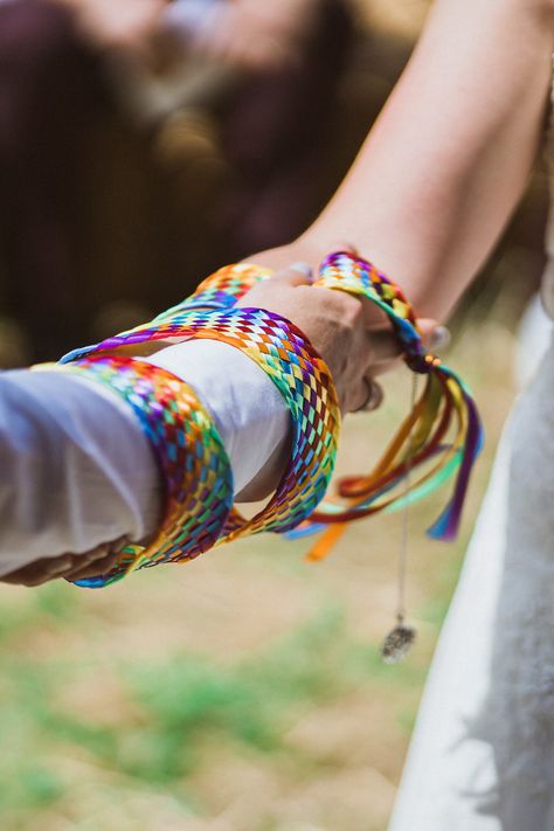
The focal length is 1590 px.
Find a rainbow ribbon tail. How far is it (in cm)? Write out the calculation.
Pixel: (466, 464)
Edge pixels: (450, 539), (464, 385)
Size in the image = sqrt((464 - 450)^2 + (539 - 385)^2) = 155 px
True size ≈ 9.5 cm
Depth = focal length * true size / size in the image = 1590 * 9.5 / 155 = 97.5 cm
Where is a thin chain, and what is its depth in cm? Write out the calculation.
Pixel: (406, 511)
Edge pixels: (399, 623), (415, 373)
Size in the image = sqrt((415 - 399)^2 + (623 - 373)^2) = 251 px
True size ≈ 15.2 cm
Depth = focal length * true size / size in the image = 1590 * 15.2 / 251 = 96.3 cm
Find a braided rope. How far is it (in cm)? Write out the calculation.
Pixel: (307, 410)
Edge pixels: (69, 354), (472, 463)
Size in the image = sqrt((472 - 69)^2 + (463 - 354)^2) = 417 px
True size ≈ 21.8 cm
Depth = focal length * true size / size in the image = 1590 * 21.8 / 417 = 83.1 cm
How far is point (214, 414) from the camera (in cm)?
72.1
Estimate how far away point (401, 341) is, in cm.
87.1
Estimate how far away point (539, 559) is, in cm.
89.0
